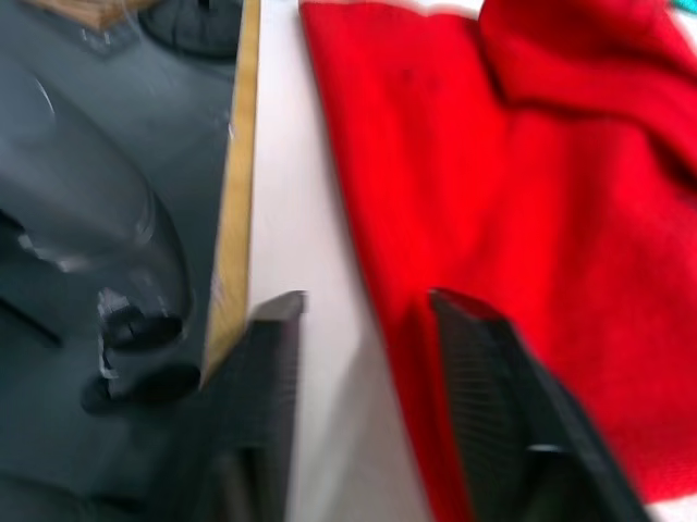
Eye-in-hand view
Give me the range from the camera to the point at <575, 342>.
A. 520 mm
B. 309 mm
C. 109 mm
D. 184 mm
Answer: C
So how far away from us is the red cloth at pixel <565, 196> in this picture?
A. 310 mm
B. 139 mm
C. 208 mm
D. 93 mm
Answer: B
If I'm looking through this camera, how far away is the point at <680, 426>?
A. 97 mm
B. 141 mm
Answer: A
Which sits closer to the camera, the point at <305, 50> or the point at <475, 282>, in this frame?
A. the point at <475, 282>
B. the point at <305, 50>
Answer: A
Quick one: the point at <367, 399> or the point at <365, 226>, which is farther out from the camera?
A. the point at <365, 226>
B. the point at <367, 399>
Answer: A
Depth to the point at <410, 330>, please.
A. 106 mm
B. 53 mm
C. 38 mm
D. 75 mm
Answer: A
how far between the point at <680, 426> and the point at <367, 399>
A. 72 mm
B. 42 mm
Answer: A
